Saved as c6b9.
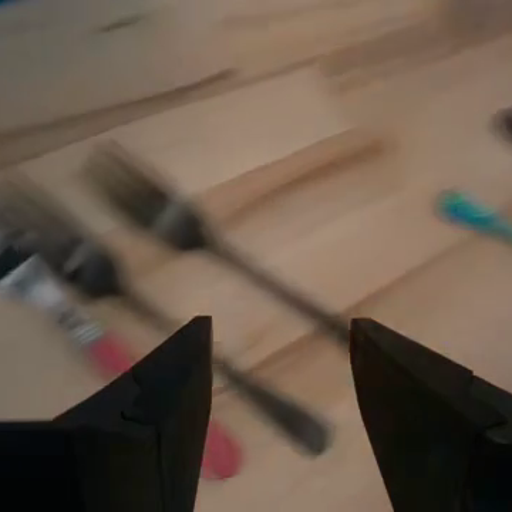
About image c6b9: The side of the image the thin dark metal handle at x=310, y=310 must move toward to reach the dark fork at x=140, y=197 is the left.
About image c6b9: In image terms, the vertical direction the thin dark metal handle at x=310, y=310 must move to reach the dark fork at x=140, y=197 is up.
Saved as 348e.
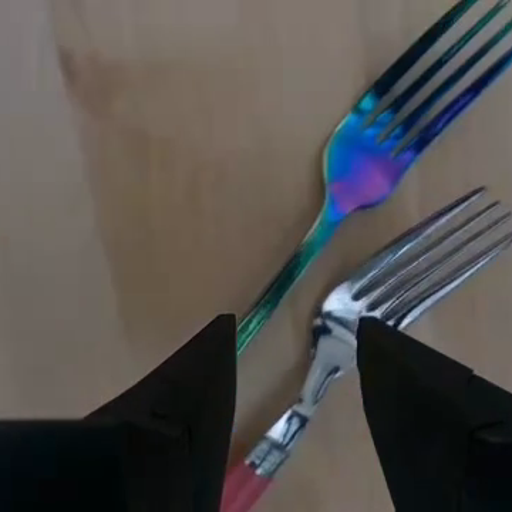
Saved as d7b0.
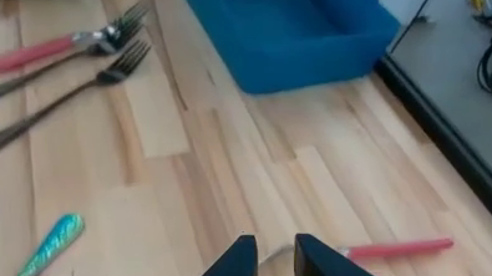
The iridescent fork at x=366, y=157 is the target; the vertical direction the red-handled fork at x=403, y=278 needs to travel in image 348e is up.
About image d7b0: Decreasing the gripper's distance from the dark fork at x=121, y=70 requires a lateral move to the left.
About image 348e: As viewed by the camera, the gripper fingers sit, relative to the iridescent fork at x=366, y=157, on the left.
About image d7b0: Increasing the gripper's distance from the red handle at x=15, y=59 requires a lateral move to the right.
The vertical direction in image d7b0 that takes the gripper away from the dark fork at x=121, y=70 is down.
